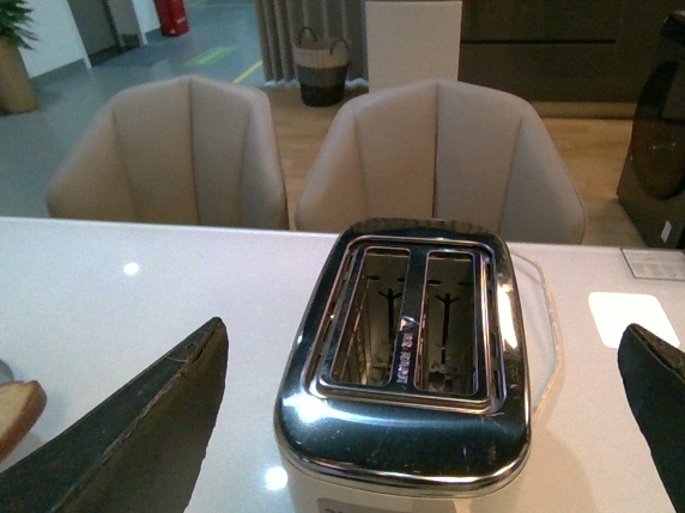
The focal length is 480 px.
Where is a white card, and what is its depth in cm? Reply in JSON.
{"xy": [632, 315], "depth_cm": 60.5}
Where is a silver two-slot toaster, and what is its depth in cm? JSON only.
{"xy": [406, 370], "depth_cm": 29.6}
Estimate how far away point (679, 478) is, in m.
0.08
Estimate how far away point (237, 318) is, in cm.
60.7
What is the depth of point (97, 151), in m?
0.92
